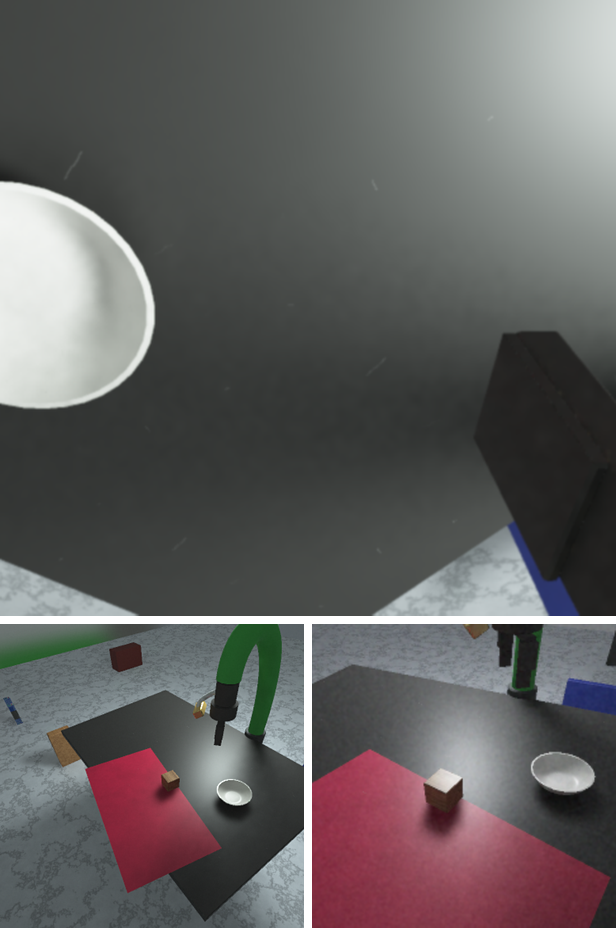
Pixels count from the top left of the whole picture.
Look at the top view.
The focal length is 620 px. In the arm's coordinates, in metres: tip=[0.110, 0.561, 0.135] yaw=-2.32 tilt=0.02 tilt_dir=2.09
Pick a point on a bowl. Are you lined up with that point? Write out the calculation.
Bowl: at (19, 293)
Where the gripper would land: (224, 96)
Offset right in the image ≈ -0.102 m
Offset up in the image ≈ -0.095 m
Image right, in the arm's axes = (cos(yaw), sin(yaw)) = (cos(-2.32), sin(-2.32)) = (-0.681, -0.732)
Image up, in the arm's axes = (-sin(yaw), cos(yaw)) = (0.732, -0.681)
Move = offset right × image right + offset up × image up = -0.102 × (-0.681, -0.732) + (-0.095) × (0.732, -0.681) = (0.000, 0.139) m
Target = tip + move = (0.110, 0.561) + (0.000, 0.139) = (0.110, 0.700) m
Distance to move = √(0.000² + 0.139²) = 0.139 m
Lined up (within 0.02 m)? 0.139 ≥ 0.02, so no
